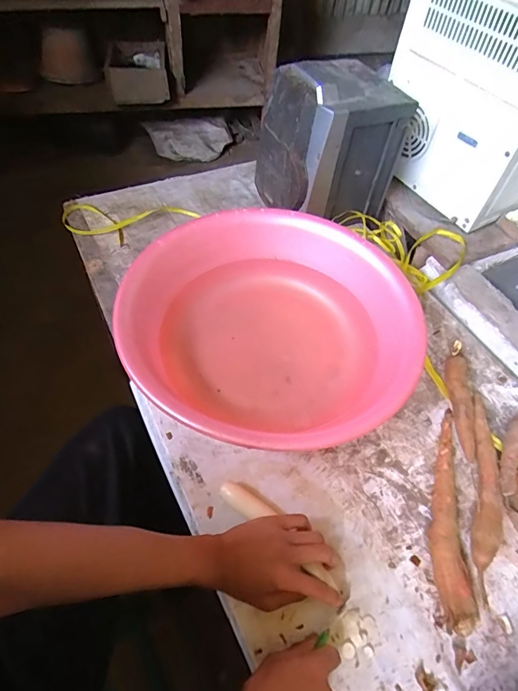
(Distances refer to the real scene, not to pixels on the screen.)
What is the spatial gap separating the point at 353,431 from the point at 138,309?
0.346 metres

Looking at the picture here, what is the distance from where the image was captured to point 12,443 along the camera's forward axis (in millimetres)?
1184

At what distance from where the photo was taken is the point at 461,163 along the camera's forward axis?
784 millimetres

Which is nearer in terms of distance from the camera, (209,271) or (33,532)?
(33,532)

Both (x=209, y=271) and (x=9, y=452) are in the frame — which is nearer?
(x=209, y=271)

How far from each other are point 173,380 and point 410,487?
0.362m

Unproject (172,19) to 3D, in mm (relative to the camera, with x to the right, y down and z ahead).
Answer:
(-354, -1337, 1700)

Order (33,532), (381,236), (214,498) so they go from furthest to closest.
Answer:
(381,236), (214,498), (33,532)

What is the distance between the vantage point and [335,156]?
2.372 feet

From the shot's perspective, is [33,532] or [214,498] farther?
[214,498]

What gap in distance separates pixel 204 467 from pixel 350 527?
20.1cm

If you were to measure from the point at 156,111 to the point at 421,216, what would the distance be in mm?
1559

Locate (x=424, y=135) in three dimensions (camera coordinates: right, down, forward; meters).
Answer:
(0.335, -0.424, 0.839)

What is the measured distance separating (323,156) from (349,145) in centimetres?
5.3

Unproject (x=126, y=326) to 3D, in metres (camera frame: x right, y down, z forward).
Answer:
(-0.181, -0.026, 0.567)

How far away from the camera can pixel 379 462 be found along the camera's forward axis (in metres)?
0.576

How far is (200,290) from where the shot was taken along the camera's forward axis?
696mm

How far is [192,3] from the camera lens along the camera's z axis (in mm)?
1661

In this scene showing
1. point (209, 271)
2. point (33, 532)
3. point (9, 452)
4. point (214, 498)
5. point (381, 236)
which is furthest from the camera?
point (9, 452)

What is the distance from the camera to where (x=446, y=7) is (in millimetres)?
721

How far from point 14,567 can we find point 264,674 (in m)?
0.244

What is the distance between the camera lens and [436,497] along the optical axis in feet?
1.744

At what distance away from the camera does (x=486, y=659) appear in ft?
1.485
